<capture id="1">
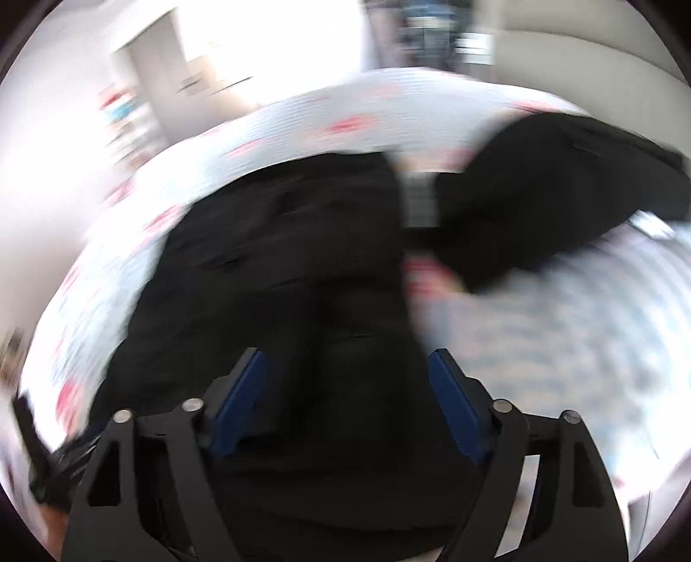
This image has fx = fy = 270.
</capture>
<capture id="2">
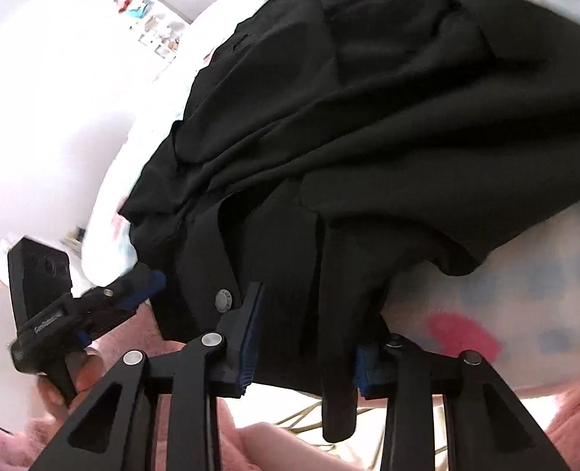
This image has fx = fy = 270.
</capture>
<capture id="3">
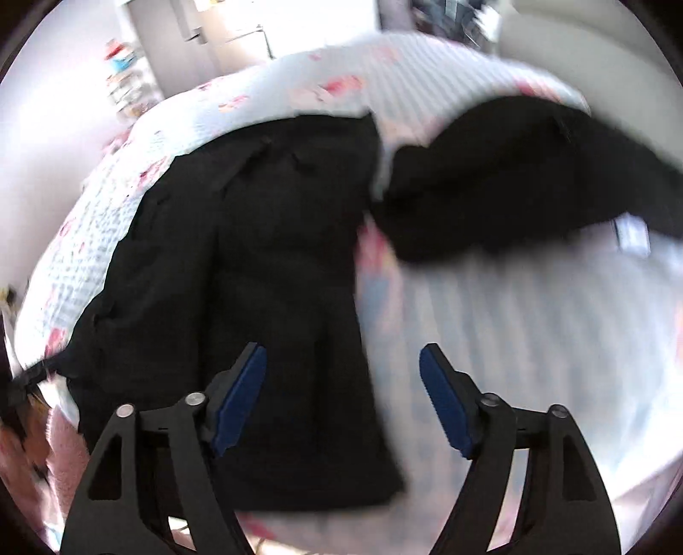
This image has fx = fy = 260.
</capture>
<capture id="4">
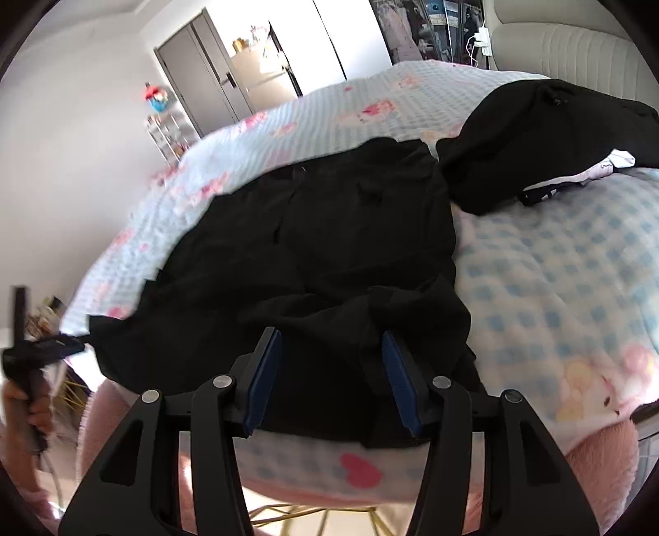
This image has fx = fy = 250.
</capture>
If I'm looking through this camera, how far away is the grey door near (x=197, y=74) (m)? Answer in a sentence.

I'd say 1.963 m.

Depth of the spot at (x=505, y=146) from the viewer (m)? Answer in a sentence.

It's roughly 0.261 m from the lens.

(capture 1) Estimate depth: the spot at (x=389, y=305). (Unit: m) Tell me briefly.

Depth: 0.245 m.

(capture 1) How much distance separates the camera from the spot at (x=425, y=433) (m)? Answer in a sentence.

I'd estimate 0.155 m.

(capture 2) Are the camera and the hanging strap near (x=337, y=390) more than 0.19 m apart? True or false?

False.

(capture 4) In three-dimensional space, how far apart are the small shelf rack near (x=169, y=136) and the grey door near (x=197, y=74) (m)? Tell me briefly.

Around 0.833 m.

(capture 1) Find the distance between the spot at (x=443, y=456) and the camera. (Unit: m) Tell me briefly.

Close to 0.142 m.

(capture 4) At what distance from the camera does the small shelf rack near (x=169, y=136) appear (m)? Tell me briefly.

Close to 2.264 m.

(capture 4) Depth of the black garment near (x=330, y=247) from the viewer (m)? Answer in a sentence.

That's 0.331 m.

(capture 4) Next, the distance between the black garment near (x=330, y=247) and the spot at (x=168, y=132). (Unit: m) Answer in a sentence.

The distance is about 3.174 m.

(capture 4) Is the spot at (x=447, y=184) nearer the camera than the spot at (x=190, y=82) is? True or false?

True.

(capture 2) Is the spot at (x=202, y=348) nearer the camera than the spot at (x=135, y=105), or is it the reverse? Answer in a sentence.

The closer one is the spot at (x=202, y=348).

